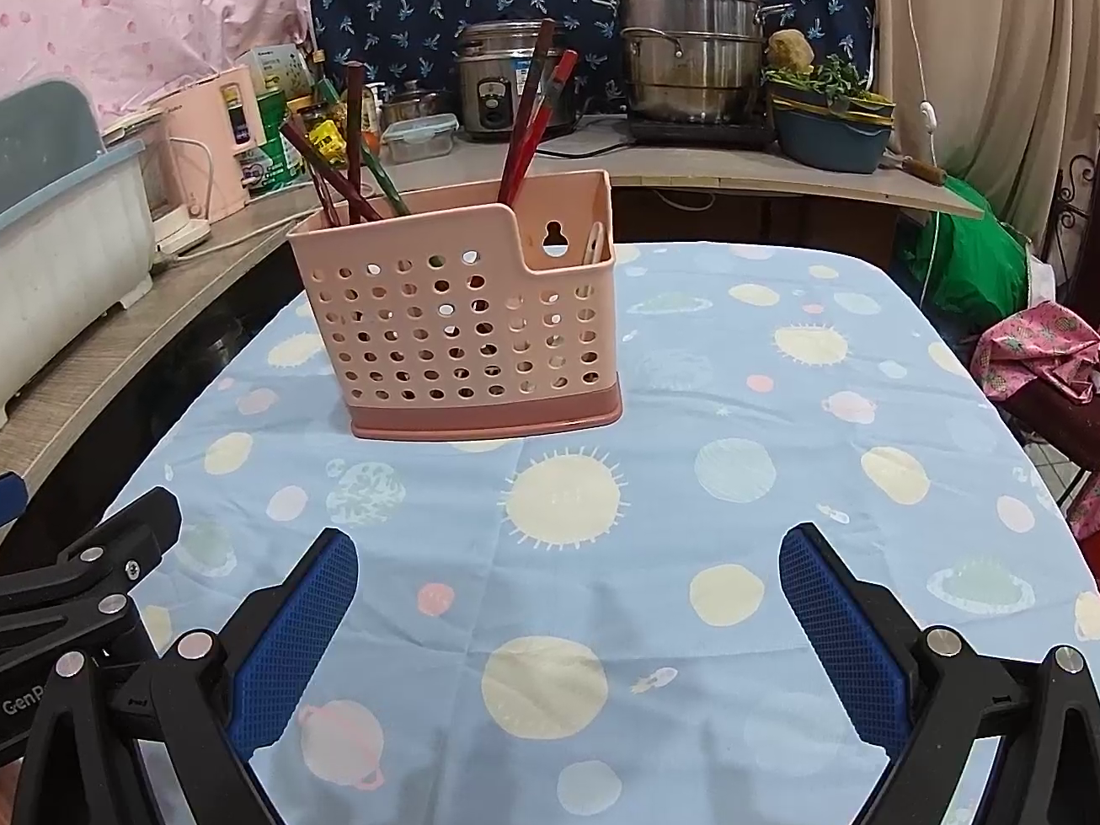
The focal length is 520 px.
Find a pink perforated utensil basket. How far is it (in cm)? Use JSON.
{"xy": [464, 318], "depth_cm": 28.2}
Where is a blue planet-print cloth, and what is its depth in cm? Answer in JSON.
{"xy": [572, 702], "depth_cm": 18.9}
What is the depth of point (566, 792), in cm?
15.6
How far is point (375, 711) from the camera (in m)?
0.19
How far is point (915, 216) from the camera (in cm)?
78.8
